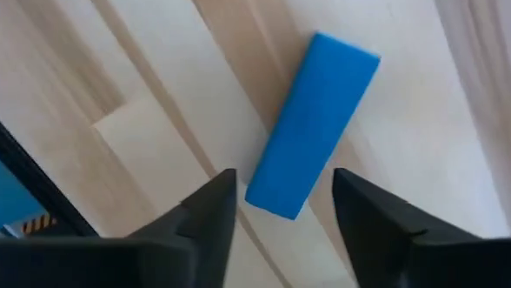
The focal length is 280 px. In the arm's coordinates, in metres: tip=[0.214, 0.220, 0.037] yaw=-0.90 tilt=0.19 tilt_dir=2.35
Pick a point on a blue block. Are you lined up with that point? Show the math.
Blue block: pixel (313, 124)
Going straight down, the gripper lands at: (288, 152)
Gap right in the picture ≈ 0.010 m
Gap up in the picture ≈ 0.014 m
Picture right, in the arm's axes = (cos(yaw), sin(yaw)) = (cos(-0.90), sin(-0.90)) = (0.622, -0.783)
Picture up, in the arm's axes = (-sin(yaw), cos(yaw)) = (0.783, 0.622)
Move = gap right × picture right + gap up × picture up = 0.010 × (0.622, -0.783) + 0.014 × (0.783, 0.622) = (0.017, 0.001) m
Goal = tip + move = (0.214, 0.220) + (0.017, 0.001) = (0.231, 0.221) m
Distance to move = √(0.017² + 0.001²) = 0.017 m
Lined up (within 0.02 m)? 0.017 < 0.02, so yes
